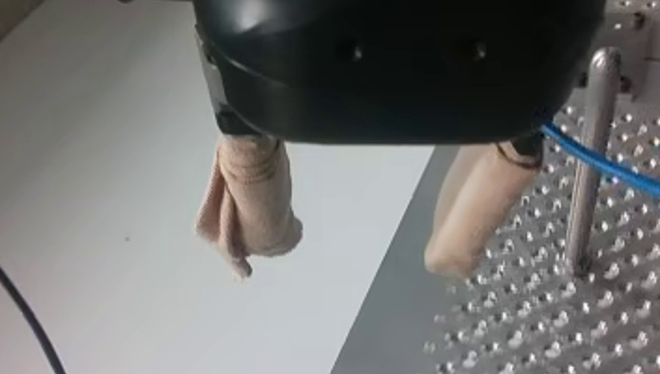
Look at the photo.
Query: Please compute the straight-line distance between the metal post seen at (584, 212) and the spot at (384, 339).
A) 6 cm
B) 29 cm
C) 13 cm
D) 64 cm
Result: C
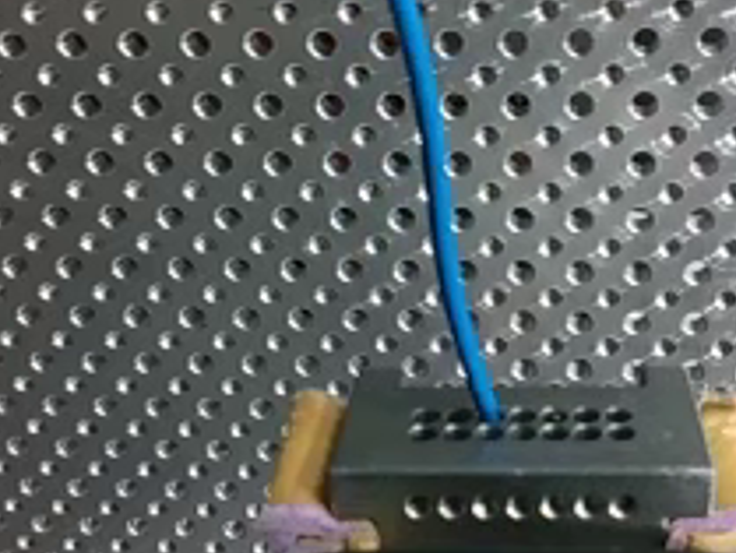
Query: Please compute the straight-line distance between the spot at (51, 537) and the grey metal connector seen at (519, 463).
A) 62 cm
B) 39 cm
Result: B
